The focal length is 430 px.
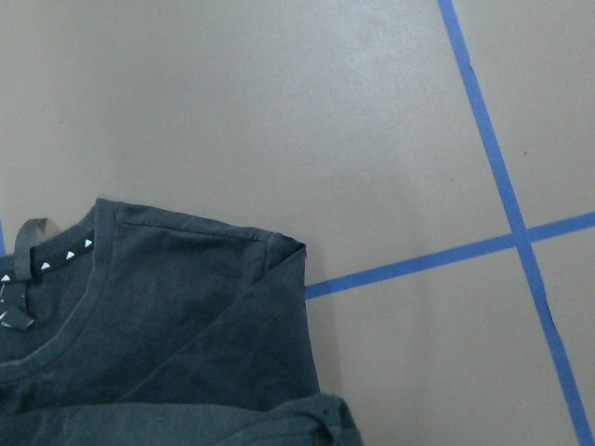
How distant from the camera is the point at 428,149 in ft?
1.039

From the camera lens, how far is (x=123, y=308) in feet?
1.083

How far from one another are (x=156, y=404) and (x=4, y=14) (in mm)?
360

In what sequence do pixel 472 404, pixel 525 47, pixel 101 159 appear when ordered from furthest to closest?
pixel 101 159, pixel 525 47, pixel 472 404

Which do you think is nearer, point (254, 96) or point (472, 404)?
point (472, 404)

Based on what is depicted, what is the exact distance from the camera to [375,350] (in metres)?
0.304

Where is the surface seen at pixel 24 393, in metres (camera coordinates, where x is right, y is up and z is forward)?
(-0.210, -0.132, 0.328)

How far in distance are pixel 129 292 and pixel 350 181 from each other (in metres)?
0.188

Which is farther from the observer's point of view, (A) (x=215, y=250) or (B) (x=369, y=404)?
(A) (x=215, y=250)

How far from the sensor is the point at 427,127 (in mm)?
319

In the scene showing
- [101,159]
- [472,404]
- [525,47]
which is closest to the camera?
[472,404]

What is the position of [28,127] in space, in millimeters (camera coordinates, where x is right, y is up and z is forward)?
(-227, 79, 361)

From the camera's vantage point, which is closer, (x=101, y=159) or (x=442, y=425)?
(x=442, y=425)

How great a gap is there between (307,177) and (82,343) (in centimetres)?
21.5

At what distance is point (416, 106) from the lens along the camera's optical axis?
322mm

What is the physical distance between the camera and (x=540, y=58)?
1.031 feet

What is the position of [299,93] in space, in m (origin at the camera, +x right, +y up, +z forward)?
(0.001, 0.100, 0.334)

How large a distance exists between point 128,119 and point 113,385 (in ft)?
0.685

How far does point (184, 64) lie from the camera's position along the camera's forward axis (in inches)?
13.76

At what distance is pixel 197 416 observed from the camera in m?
0.297

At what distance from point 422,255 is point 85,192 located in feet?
0.880

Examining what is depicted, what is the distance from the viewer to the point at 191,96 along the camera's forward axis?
13.60 inches

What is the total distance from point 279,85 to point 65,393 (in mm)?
290
